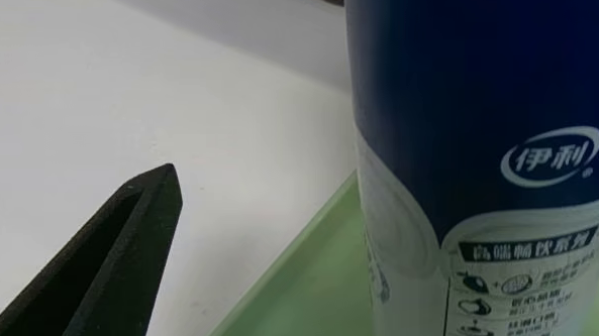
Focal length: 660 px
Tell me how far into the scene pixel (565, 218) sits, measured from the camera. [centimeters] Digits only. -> 9.2
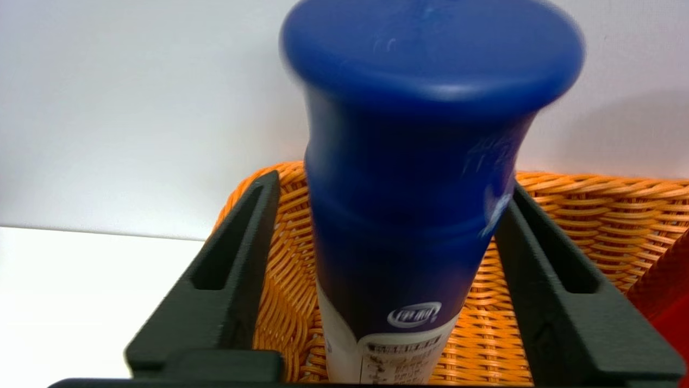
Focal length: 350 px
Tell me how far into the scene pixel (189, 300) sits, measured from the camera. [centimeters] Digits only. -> 7.3
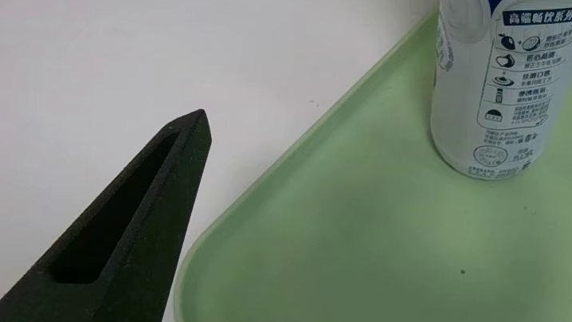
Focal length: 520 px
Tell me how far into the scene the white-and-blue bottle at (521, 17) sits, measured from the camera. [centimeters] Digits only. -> 13.6
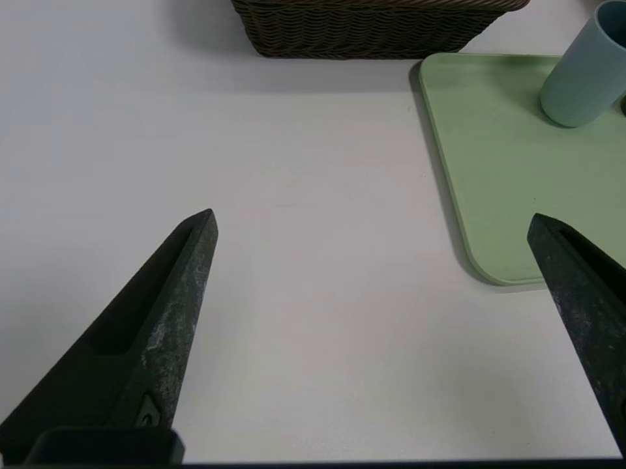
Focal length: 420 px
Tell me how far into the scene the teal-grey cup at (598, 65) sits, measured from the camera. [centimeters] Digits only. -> 36.1
